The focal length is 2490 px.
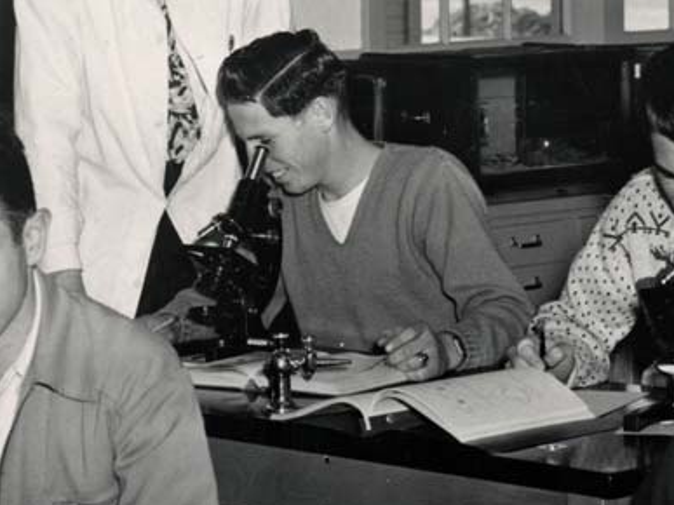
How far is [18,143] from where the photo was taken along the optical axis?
3.04 m

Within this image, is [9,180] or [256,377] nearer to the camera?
[9,180]

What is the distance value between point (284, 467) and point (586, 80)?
340 centimetres

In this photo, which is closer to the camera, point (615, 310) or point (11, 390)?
point (11, 390)

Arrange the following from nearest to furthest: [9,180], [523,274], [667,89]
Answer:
[9,180]
[667,89]
[523,274]

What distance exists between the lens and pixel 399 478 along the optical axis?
3648mm

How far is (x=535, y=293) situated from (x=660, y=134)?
287 cm

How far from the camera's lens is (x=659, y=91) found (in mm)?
4074

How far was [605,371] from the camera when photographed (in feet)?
14.1

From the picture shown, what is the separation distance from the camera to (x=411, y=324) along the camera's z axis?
4.50 meters

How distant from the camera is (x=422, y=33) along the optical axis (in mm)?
7601

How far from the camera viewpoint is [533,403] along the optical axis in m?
3.76

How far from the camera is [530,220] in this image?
22.6 feet

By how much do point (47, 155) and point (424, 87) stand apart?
2140 millimetres

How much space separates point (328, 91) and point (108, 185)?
0.68 metres

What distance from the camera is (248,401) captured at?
13.2 ft

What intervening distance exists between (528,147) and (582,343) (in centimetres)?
268

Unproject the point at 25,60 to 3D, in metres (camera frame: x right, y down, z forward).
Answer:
(-0.60, -0.37, 4.82)

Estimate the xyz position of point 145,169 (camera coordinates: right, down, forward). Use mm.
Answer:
(-374, -162, 4889)

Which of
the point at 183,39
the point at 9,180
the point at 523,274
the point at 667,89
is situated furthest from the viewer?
the point at 523,274

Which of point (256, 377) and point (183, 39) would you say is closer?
point (256, 377)

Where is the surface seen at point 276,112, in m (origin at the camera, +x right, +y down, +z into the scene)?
(-0.11, -0.24, 4.35)

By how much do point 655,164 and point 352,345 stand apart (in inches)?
25.5
